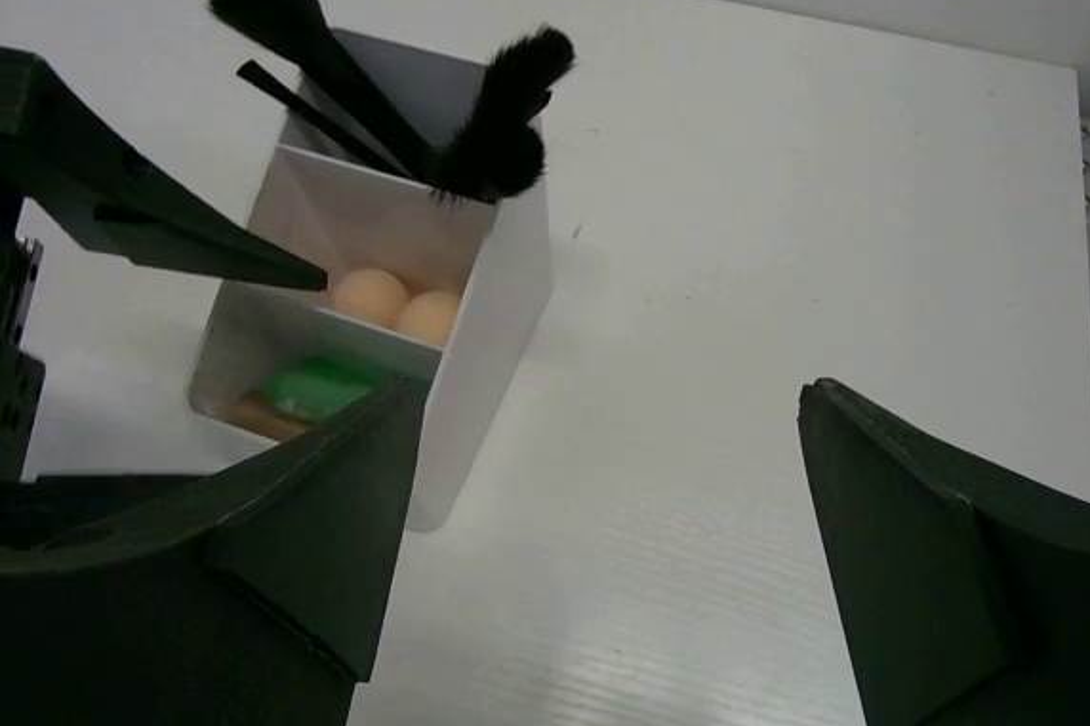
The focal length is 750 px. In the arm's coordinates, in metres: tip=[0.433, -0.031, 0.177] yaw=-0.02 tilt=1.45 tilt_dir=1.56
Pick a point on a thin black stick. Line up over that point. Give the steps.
Thin black stick: at (305, 109)
Where the gripper would land: (615, 603)
Gap right in the picture ≈ -0.119 m
Gap up in the picture ≈ 0.156 m
Picture right, in the arm's axes = (cos(yaw), sin(yaw)) = (cos(-0.02), sin(-0.02)) = (1.000, -0.020)
Picture up, in the arm's axes = (-sin(yaw), cos(yaw)) = (0.020, 1.000)
Move = gap right × picture right + gap up × picture up = -0.119 × (1.000, -0.020) + 0.156 × (0.020, 1.000) = (-0.116, 0.158) m
Target = tip + move = (0.433, -0.031) + (-0.116, 0.158) = (0.317, 0.127) m
Length of the move = √((-0.116)² + 0.158²) = 0.196 m
Already lined up (within 0.02 m)? 0.196 ≥ 0.02, so no
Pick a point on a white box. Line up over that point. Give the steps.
White box: at (481, 326)
Where the gripper would land: (615, 603)
Gap right in the picture ≈ -0.051 m
Gap up in the picture ≈ 0.085 m
Picture right, in the arm's axes = (cos(yaw), sin(yaw)) = (cos(-0.02), sin(-0.02)) = (1.000, -0.020)
Picture up, in the arm's axes = (-sin(yaw), cos(yaw)) = (0.020, 1.000)
Move = gap right × picture right + gap up × picture up = -0.051 × (1.000, -0.020) + 0.085 × (0.020, 1.000) = (-0.049, 0.086) m
Target = tip + move = (0.433, -0.031) + (-0.049, 0.086) = (0.384, 0.055) m
Length of the move = √((-0.049)² + 0.086²) = 0.099 m
Already lined up (within 0.02 m)? 0.099 ≥ 0.02, so no
